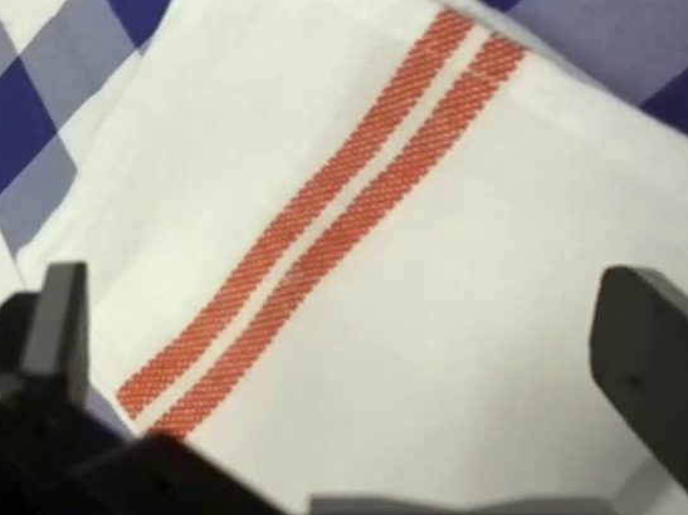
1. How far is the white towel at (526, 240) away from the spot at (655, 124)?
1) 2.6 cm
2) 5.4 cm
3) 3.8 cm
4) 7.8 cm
3
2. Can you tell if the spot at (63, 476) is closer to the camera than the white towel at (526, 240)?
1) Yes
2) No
1
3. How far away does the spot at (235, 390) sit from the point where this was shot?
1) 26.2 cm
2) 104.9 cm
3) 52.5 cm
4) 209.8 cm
1
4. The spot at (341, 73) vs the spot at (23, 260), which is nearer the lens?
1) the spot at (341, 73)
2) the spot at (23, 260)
1
